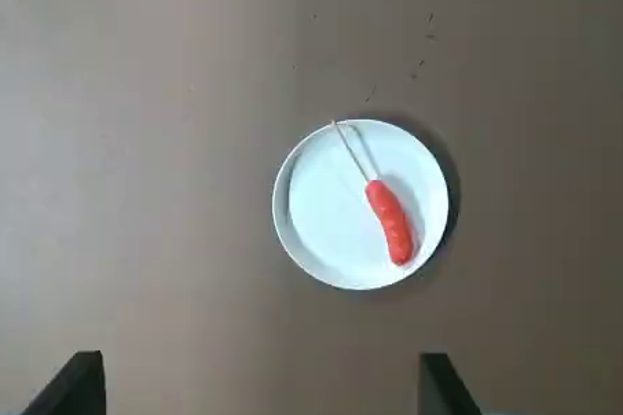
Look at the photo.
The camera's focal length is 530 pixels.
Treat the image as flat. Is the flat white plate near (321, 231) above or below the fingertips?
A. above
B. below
A. above
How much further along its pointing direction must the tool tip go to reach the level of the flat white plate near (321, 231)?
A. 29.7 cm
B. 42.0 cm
B. 42.0 cm
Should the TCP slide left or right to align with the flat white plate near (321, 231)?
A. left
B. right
B. right
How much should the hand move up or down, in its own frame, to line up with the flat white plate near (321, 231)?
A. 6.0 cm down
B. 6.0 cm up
A. 6.0 cm down
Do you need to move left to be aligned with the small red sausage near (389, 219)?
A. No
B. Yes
A. No
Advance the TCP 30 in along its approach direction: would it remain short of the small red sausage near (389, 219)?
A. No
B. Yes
A. No
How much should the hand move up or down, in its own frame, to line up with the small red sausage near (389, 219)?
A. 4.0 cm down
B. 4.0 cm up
A. 4.0 cm down
